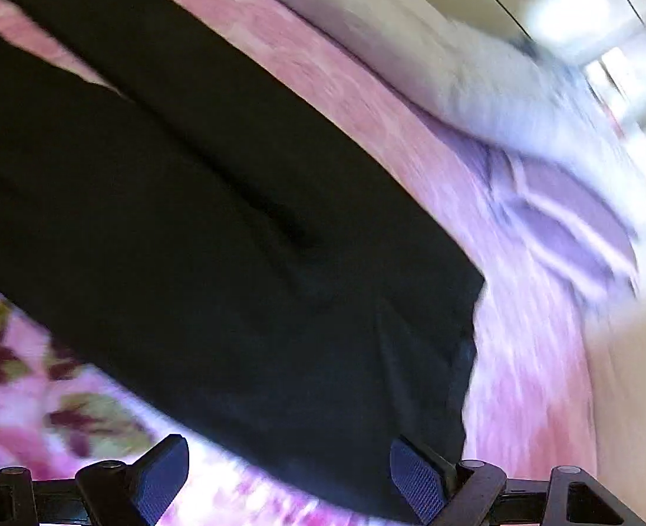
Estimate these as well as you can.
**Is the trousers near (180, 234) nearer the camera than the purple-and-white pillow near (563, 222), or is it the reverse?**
The trousers, by the look of it.

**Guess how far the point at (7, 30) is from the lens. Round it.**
36 centimetres or so.

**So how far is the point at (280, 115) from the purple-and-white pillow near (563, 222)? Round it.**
I get 66 centimetres.

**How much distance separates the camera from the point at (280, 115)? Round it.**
That's 55 centimetres.

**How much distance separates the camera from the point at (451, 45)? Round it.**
Roughly 91 centimetres from the viewpoint.

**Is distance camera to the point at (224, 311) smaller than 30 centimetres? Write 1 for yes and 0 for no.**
0

